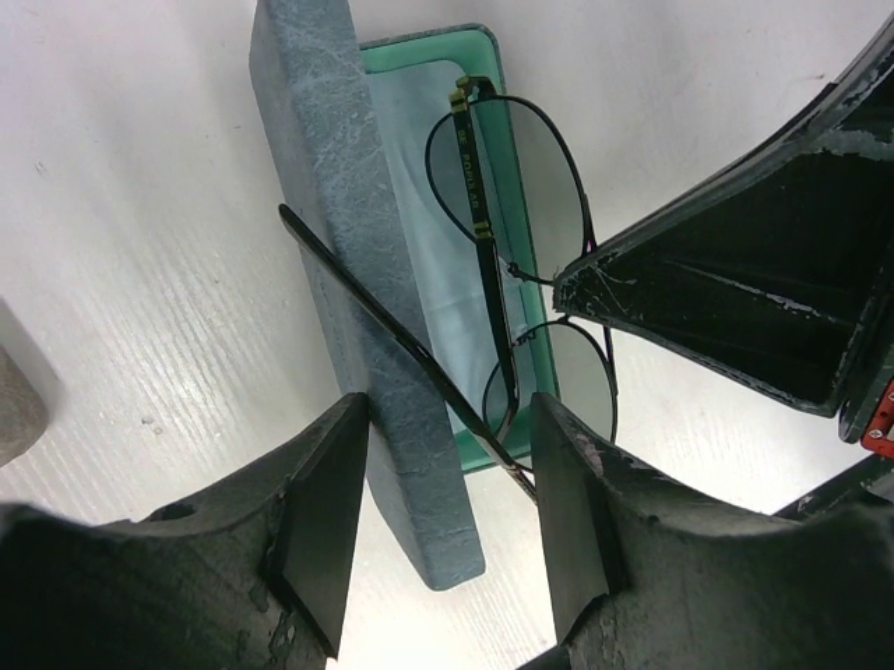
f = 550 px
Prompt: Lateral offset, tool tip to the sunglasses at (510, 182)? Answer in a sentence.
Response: Compared with the fingertips, the sunglasses at (510, 182) sits off to the side by 0.9 inches to the right.

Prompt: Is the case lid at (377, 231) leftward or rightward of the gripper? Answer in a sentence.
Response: The side of the gripper that the case lid at (377, 231) is on is the left.

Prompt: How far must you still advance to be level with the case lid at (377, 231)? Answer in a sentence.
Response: In the gripper's forward direction, the gap from the tips to the case lid at (377, 231) measures 0.7 inches.

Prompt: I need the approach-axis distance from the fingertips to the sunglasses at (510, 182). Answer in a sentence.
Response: Moving straight along its axis, the tool tip reaches the level of the sunglasses at (510, 182) after 3.8 inches.

